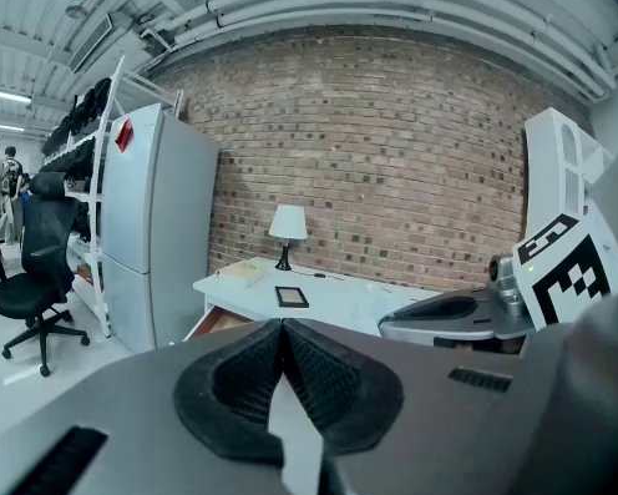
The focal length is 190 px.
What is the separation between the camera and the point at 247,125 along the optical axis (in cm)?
111.5

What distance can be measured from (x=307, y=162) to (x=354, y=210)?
0.414m

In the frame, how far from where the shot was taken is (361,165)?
1.061 m

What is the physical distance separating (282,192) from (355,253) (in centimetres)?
59.9

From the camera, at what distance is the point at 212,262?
4.370 ft

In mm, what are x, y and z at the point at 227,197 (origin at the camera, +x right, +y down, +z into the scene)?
(-581, -357, 1228)

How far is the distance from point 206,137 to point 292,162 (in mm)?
581

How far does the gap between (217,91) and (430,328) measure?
5.962 feet

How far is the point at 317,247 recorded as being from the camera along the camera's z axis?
1.184m

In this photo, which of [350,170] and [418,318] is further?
[350,170]

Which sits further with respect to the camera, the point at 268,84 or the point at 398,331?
the point at 268,84

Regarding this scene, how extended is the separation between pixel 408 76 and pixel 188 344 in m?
1.591

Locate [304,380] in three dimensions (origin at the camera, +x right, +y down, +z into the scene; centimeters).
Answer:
(0.0, 7.1, 9.0)

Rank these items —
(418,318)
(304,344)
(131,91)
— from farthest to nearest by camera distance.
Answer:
1. (131,91)
2. (418,318)
3. (304,344)

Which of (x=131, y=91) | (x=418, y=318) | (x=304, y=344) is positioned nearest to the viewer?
(x=304, y=344)

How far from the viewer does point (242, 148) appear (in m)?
1.152

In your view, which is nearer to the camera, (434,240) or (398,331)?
(398,331)

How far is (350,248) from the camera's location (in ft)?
3.785

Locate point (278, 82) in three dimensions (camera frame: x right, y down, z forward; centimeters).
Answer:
(-17.6, -115.7, 102.8)

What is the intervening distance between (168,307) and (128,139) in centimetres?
100.6

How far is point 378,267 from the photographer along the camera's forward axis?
114.6 centimetres

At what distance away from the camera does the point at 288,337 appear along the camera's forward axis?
0.334ft

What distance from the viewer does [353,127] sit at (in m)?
1.026
